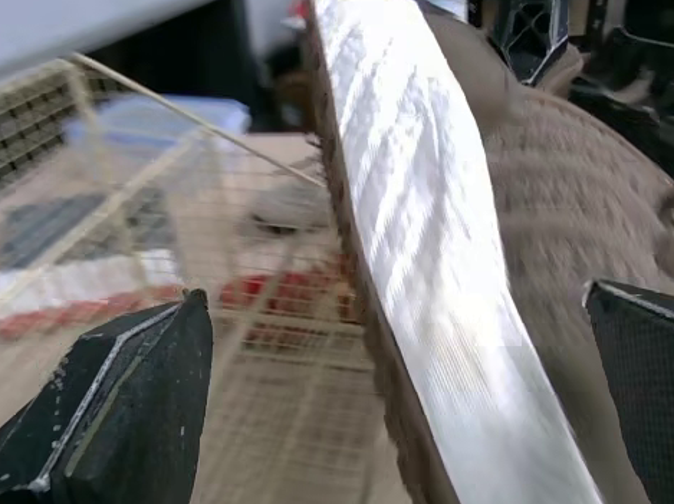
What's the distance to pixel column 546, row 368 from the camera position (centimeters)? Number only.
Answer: 11.2
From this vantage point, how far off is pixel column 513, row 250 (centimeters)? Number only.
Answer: 13.4
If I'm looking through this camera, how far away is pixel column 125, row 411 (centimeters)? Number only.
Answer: 6.5
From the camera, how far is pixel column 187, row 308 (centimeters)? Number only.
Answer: 9.0
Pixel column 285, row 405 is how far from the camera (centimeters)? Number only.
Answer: 37.9
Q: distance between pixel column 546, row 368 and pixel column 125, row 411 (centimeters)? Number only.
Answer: 8.2
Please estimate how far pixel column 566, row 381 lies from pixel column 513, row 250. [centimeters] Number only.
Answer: 3.5
